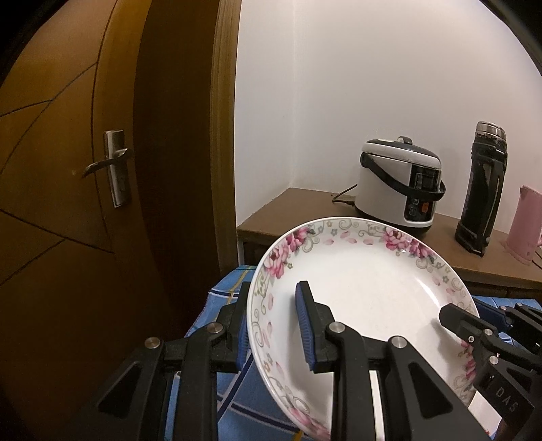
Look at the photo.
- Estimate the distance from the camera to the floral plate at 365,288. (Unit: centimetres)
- 14.2 cm
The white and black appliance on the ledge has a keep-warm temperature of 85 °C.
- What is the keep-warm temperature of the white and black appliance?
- 85 °C
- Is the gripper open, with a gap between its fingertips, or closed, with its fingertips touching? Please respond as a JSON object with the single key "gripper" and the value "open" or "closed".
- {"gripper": "open"}
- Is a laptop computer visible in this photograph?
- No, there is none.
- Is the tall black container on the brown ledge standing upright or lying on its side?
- The tall black container is standing upright.
